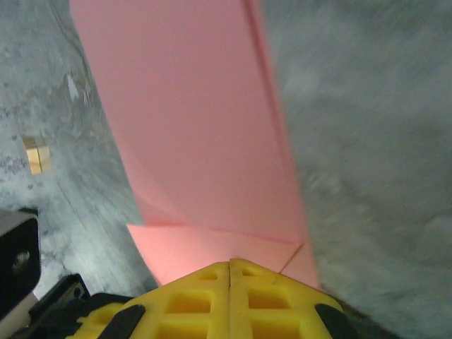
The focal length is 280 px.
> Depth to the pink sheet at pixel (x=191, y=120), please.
That's 9.0 cm.
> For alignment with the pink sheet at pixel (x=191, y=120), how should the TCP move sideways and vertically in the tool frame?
Approximately 1.3 cm left and 4.8 cm up.
